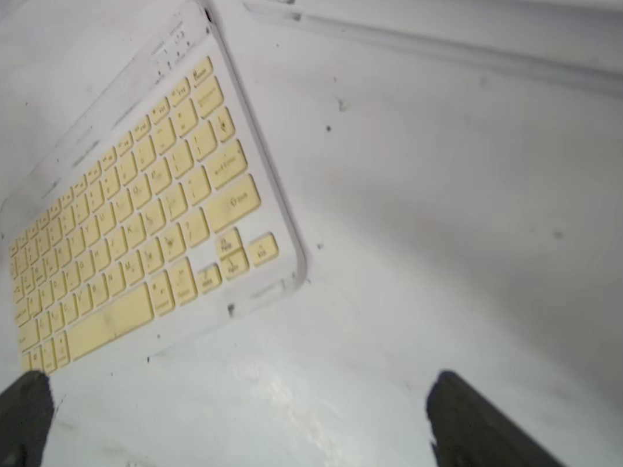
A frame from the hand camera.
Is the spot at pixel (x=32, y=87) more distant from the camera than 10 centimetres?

yes

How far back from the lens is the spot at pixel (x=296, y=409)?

16.5 centimetres

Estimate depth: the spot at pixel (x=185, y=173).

19.3 centimetres

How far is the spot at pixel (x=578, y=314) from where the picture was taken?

12.6 centimetres

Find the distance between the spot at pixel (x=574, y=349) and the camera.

12.7 centimetres

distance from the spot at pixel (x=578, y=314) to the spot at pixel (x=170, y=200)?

16.6 centimetres

